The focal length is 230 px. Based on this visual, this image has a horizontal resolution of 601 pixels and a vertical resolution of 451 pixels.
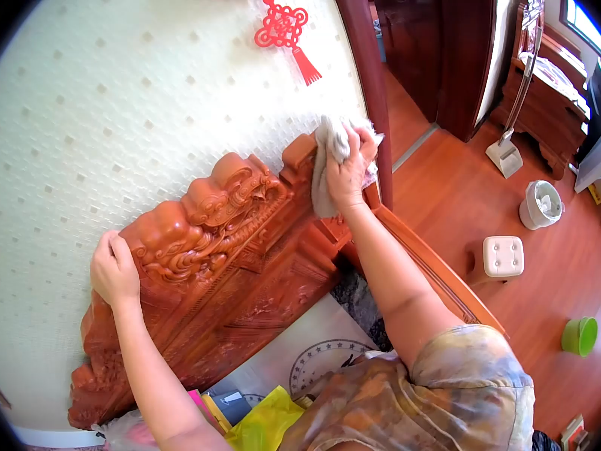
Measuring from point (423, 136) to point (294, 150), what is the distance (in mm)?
1465

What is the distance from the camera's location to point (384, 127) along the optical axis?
53.3 centimetres

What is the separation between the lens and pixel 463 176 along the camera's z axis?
1.19 m

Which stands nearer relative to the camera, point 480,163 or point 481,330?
point 481,330

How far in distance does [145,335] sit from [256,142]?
1.104 feet

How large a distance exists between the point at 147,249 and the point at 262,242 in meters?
0.21

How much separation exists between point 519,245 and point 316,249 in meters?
1.10

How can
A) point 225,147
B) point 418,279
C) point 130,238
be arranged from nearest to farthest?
point 130,238 < point 418,279 < point 225,147

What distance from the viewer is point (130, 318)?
0.21 m

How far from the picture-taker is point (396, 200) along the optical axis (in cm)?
127.5

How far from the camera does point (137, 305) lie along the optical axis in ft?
0.73

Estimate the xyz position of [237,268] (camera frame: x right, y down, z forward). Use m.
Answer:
(-0.117, 0.079, 0.410)

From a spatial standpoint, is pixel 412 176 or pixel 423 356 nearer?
pixel 423 356

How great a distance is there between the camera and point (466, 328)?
17.5cm

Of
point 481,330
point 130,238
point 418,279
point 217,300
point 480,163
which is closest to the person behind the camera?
point 481,330

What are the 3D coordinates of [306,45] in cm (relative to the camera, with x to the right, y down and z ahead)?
(0.6, -27.2, 27.0)

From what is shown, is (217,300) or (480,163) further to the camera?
(480,163)

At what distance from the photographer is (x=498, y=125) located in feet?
4.13

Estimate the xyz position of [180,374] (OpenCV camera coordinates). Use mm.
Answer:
(-400, 481, 564)

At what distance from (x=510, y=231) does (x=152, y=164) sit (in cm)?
171.0

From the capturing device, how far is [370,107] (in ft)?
1.53

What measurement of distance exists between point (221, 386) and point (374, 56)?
140.6cm

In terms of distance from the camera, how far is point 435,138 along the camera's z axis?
1365 mm
